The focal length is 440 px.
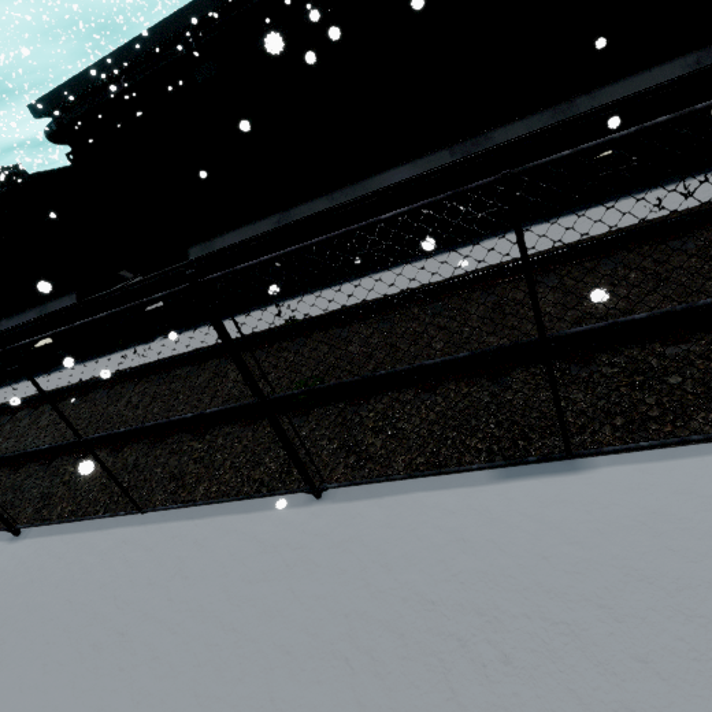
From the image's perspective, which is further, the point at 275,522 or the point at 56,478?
the point at 56,478

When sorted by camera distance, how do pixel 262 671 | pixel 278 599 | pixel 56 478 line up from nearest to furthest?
1. pixel 262 671
2. pixel 278 599
3. pixel 56 478

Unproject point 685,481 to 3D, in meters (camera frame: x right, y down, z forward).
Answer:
(2.08, 0.79, 2.79)

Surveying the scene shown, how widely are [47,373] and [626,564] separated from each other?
13.4 m

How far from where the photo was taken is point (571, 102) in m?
6.31

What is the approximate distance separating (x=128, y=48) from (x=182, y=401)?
25088 millimetres

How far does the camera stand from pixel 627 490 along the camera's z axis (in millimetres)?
2867

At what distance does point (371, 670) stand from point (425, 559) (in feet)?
2.45

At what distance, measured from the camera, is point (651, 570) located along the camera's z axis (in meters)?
2.43

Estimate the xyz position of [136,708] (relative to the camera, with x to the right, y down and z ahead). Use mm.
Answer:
(-1609, 2575, 3305)

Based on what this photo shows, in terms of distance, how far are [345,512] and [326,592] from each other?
0.60 metres

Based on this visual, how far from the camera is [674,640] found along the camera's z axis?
219 centimetres

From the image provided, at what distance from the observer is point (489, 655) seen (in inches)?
100

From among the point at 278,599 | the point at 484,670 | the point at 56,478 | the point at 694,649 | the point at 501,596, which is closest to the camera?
the point at 694,649

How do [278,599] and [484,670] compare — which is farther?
[278,599]

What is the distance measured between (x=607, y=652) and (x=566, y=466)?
3.98 feet

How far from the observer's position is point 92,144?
816cm

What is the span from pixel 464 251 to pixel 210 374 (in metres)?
4.75

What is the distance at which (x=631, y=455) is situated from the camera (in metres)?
3.10

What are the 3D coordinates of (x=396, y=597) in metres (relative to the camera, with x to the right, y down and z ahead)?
(0.28, 1.68, 3.11)

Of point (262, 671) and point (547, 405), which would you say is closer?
point (262, 671)

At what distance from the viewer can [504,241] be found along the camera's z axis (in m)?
7.16

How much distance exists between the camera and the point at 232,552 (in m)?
3.94
